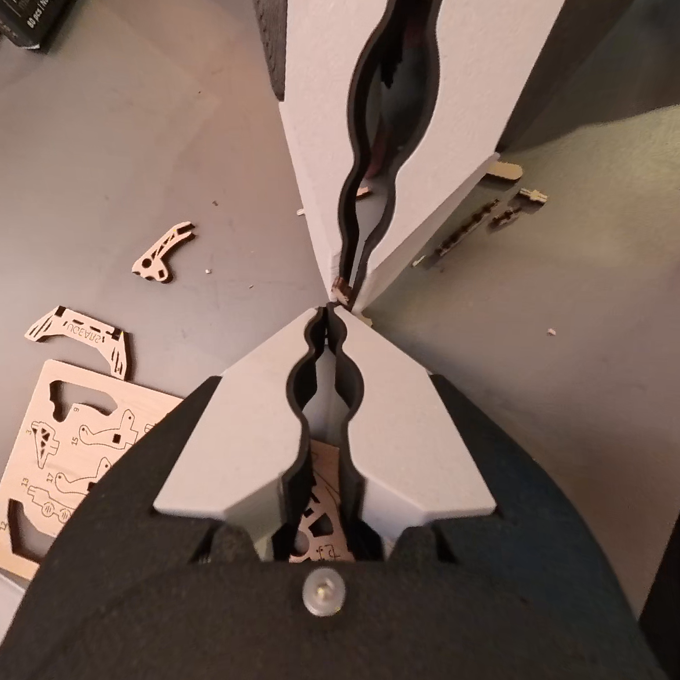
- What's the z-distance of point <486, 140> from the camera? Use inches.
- Around 3.6 in.
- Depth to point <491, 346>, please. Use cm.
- Looks like 14.5 cm.
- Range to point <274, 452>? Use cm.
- It's about 7.3 cm away.
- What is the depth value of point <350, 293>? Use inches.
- The camera is 5.0 in from point <350, 293>.
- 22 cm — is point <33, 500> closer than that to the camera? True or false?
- true
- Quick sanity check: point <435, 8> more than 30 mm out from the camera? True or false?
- true
